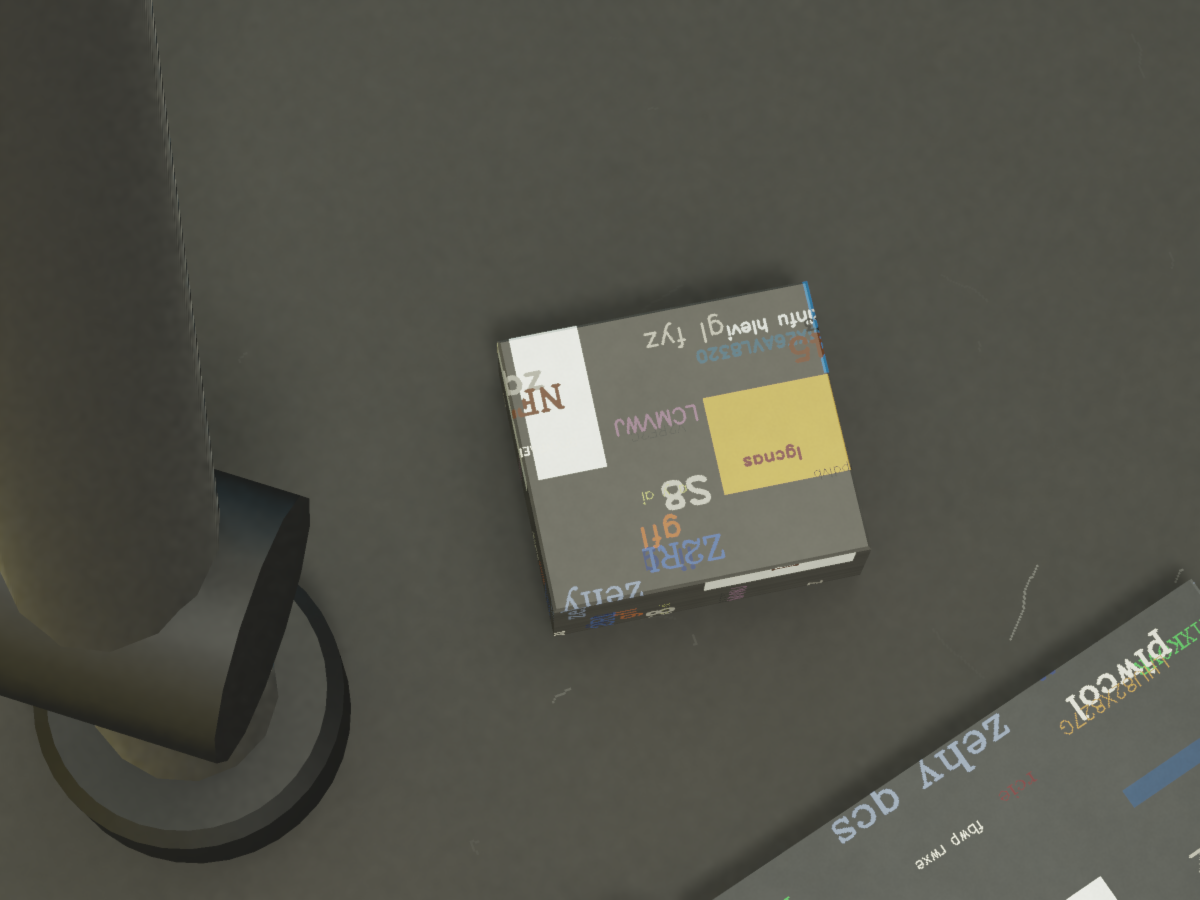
Distance between the spot at pixel 818,188 and the box at 682,458 please
(Unit: cm) 9.9 centimeters
Distance of the box at 682,458 from the lens? (Unit: cm) 76.1 centimeters
How far away from the viewer does the spot at pixel 1119,887 sit? (Unit: cm) 74.3 centimeters
Tell me the distance from the viewpoint to the spot at pixel 508,882. (Unit: cm) 76.1 centimeters
Range to the spot at pixel 785,715? (Unit: cm) 77.4 centimeters
